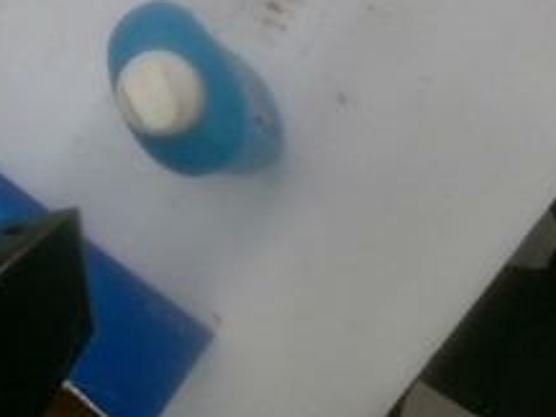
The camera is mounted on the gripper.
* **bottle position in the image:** x=193, y=90
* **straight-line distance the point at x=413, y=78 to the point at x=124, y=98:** 0.235 m
